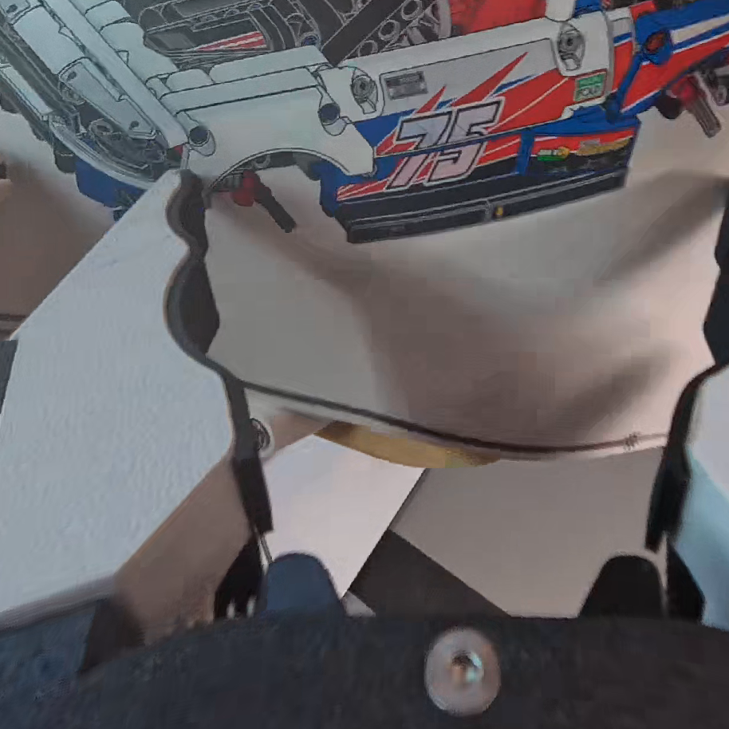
What is the distance between the camera and point (603,587) in millimeters? Return JSON.

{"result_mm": 73}

What is the distance between the camera and point (698,466) in millimeters? Return JSON.

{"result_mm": 68}

What is the distance between the camera and point (526,513) in millimeters? Return JSON.

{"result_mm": 329}

What is the distance between the camera and point (496,499) in millimeters? Return JSON.

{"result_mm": 334}

What is the distance between the camera and point (289,403) in millimeters? Return JSON.

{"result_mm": 175}

What is the distance between the camera and point (726,44) in millimeters? Return JSON.

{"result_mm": 101}

Depth reading at point (53,176) in millimeters? Return JSON.

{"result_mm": 155}

